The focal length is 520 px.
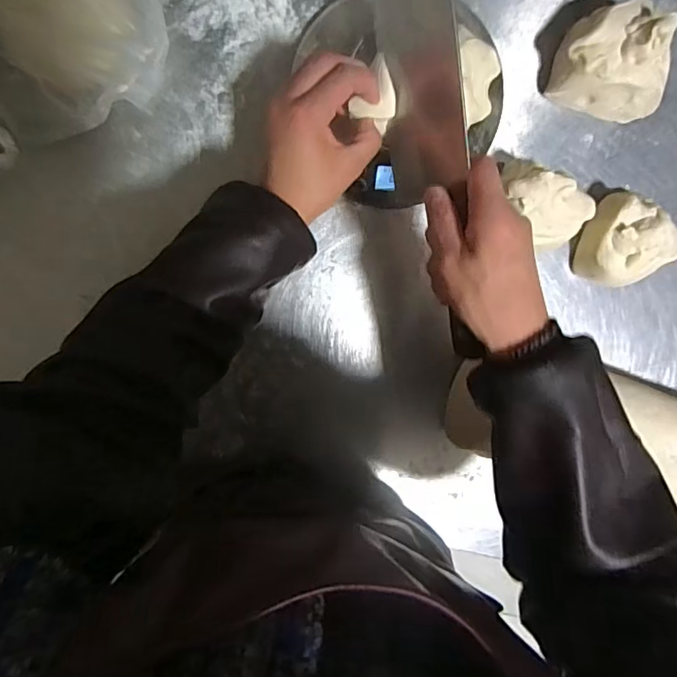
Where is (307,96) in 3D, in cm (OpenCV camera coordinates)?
(-2.2, -16.9, 34.5)

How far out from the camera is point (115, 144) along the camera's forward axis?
17.38 inches

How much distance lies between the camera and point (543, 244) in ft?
1.594

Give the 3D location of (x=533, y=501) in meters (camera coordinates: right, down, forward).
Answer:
(0.121, 0.099, 0.346)

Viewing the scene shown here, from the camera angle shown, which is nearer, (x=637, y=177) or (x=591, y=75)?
(x=591, y=75)

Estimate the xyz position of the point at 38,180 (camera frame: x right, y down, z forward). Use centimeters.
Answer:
(-27.0, -14.3, 43.9)

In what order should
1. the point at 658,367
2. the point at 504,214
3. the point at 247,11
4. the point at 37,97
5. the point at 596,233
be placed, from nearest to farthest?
the point at 504,214 < the point at 37,97 < the point at 247,11 < the point at 596,233 < the point at 658,367

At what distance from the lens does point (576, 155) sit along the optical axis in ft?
1.662

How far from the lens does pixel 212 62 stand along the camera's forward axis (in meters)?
0.440

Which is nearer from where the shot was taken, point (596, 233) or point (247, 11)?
point (247, 11)

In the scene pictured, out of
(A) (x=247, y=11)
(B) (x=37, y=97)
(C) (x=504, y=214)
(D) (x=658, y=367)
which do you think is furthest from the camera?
(D) (x=658, y=367)

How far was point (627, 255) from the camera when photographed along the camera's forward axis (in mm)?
493

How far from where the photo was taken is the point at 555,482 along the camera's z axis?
340 mm

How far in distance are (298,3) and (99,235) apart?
0.276m

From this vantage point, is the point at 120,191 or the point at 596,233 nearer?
the point at 120,191

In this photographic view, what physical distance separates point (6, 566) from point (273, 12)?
450mm

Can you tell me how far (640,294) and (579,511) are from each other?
30.8cm

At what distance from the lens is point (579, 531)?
340 millimetres

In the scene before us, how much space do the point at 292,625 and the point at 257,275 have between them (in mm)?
222

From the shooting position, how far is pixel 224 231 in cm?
36.6

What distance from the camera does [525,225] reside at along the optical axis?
34.1cm

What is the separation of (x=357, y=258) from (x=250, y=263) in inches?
6.63

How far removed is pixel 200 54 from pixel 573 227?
37.6 centimetres
